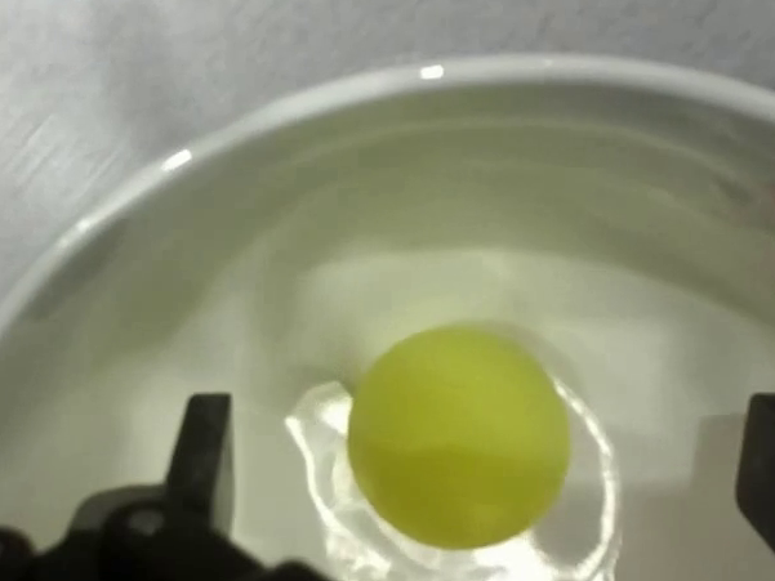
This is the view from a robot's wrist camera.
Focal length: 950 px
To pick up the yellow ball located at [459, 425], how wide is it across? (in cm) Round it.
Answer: 4cm.
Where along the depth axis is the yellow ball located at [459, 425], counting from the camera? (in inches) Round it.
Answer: 6in.
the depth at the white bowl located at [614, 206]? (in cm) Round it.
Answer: 15cm.
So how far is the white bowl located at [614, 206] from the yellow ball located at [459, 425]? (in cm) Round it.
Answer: 4cm.
